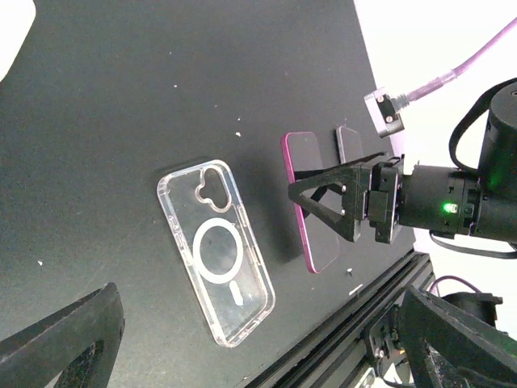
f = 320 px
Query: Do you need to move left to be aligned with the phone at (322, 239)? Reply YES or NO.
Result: NO
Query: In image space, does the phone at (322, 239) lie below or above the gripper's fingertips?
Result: In the camera image, the phone at (322, 239) is above the gripper's fingertips.
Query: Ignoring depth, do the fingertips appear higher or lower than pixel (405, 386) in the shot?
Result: In the shot, the fingertips appear higher than pixel (405, 386).
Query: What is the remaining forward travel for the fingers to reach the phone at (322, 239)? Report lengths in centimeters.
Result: That'd be 22.4 cm.
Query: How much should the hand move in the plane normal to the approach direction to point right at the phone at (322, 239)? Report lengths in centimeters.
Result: It's 6.6 cm right and 12.2 cm down.
